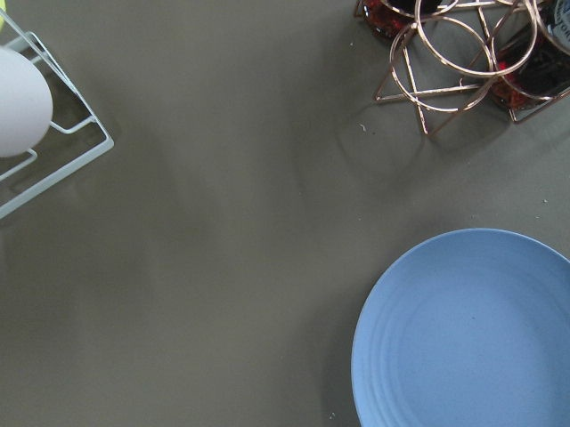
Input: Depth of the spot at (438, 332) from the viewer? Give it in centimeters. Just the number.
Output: 35.4
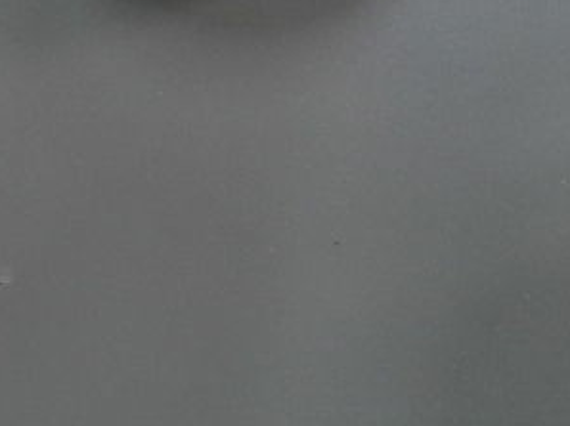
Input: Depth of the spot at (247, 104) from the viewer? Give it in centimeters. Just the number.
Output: 33.1
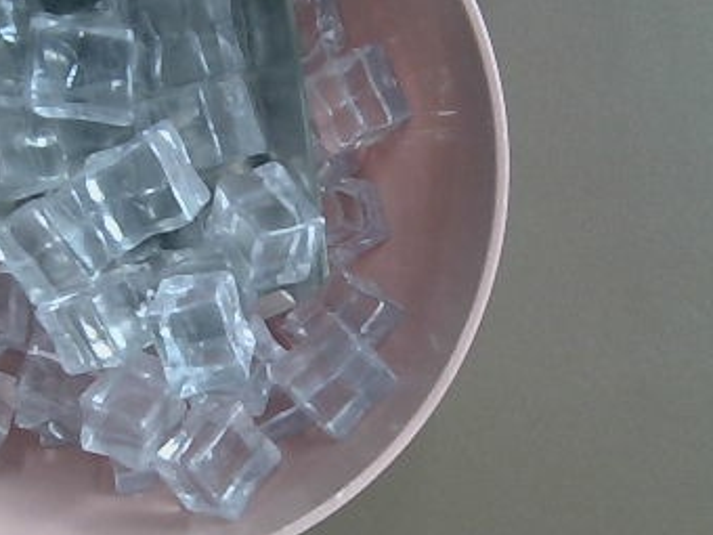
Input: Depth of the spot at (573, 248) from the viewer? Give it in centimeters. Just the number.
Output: 35.4
